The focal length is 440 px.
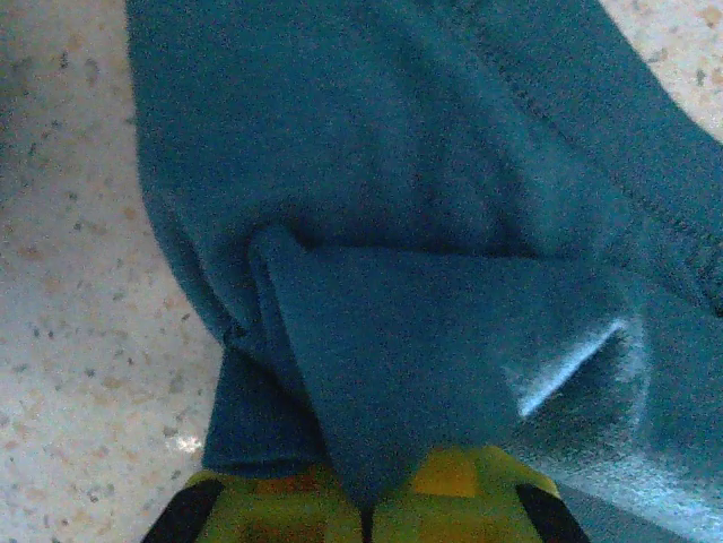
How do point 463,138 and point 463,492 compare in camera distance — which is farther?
point 463,138

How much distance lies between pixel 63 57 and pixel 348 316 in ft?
0.22

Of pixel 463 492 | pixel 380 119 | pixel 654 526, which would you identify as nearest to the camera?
pixel 463 492

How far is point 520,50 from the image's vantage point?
3.25 inches

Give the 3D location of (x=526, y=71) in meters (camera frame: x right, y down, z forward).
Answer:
(0.032, -0.038, 0.084)

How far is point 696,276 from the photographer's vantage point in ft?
0.31

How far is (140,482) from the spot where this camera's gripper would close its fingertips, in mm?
54

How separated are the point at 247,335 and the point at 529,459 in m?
0.06

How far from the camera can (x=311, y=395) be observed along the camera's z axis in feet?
0.23

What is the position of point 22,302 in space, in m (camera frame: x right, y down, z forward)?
(-0.068, 0.006, 0.087)

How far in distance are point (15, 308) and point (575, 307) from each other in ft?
0.36

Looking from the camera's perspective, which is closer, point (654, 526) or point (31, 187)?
point (31, 187)

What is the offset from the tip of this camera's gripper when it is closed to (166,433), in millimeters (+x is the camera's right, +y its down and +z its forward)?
(-44, 2, 4)

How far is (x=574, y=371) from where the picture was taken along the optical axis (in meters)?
0.09

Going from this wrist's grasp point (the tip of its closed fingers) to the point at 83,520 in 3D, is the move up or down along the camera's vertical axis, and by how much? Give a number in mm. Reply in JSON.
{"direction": "down", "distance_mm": 24}

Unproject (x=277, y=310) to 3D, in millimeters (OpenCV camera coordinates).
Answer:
(-15, 7, 78)

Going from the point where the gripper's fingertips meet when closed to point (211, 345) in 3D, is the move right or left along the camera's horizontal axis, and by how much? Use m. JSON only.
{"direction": "left", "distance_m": 0.033}

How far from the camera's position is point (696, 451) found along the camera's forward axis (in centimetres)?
9.4

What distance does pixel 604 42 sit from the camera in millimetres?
82

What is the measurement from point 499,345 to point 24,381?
9.7 centimetres

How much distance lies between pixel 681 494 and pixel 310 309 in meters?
0.09

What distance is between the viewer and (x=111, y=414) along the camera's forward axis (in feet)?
0.31

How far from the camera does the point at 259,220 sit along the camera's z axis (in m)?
0.08

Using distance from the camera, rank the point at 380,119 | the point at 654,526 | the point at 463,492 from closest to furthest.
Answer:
the point at 463,492, the point at 380,119, the point at 654,526

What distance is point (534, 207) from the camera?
8.7 centimetres

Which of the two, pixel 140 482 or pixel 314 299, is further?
pixel 140 482

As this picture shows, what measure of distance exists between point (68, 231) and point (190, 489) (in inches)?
2.18
